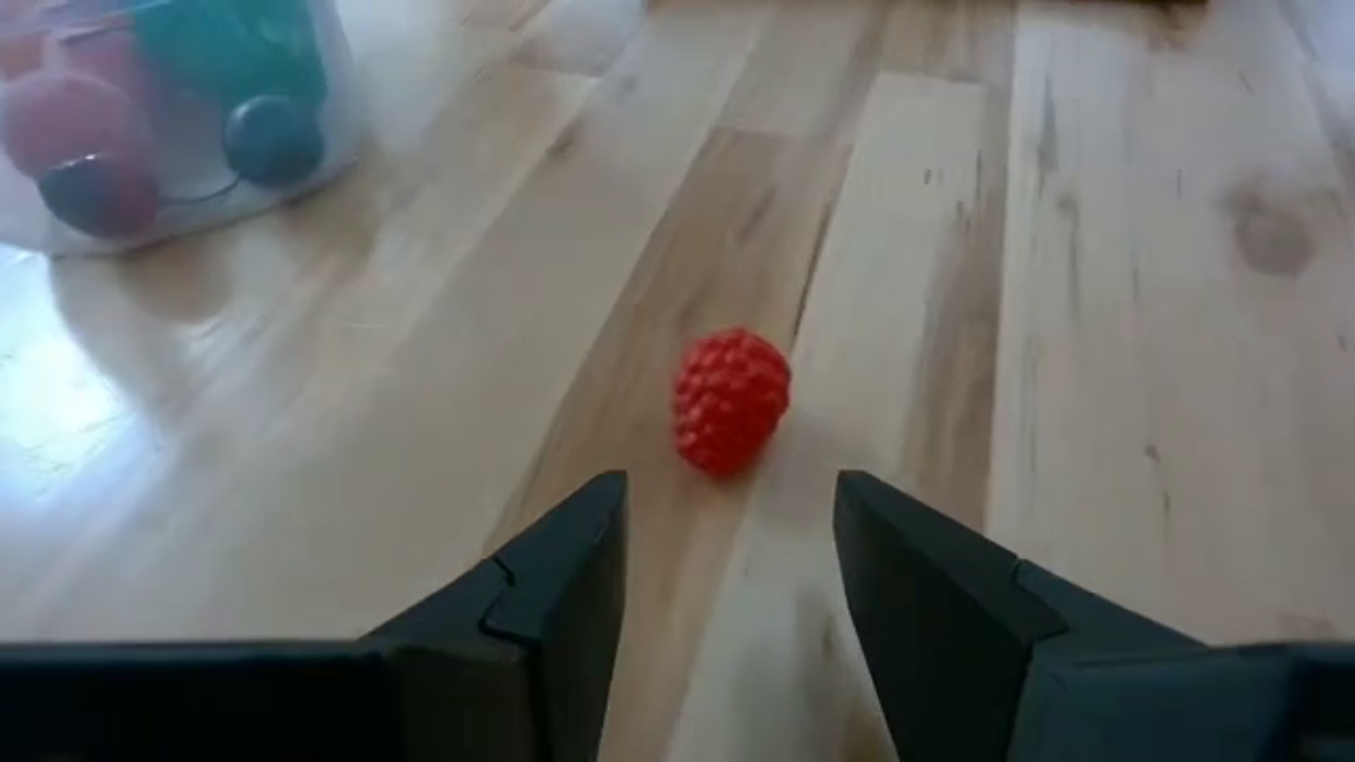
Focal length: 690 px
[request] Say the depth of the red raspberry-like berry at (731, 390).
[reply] 4.9 inches.
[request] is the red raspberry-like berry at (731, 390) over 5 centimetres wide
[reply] No.
